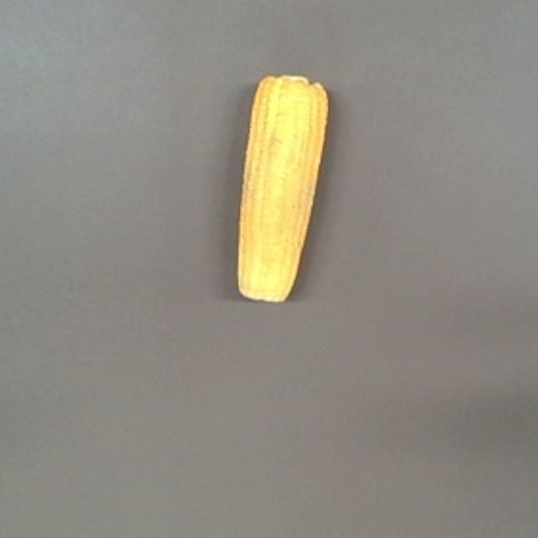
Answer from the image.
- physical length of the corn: 152 millimetres
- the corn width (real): 48 millimetres
